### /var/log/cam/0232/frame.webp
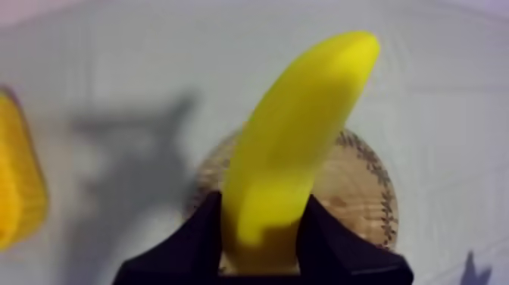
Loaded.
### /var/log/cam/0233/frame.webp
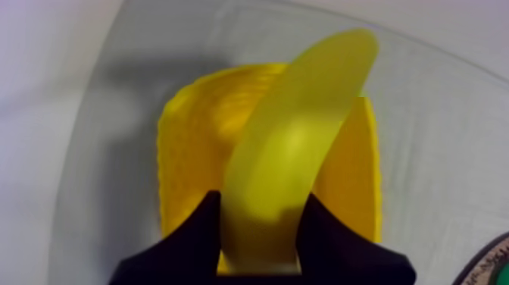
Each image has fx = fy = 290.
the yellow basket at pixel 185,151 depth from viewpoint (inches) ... 10.8
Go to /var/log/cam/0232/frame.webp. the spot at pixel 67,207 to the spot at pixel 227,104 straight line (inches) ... 11.4
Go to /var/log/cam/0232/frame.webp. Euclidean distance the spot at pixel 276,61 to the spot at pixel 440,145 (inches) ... 13.7
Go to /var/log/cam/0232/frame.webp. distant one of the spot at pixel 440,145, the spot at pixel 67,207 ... spot at pixel 440,145
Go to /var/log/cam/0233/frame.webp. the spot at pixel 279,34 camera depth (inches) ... 14.5
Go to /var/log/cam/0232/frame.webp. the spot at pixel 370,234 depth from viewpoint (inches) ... 16.9
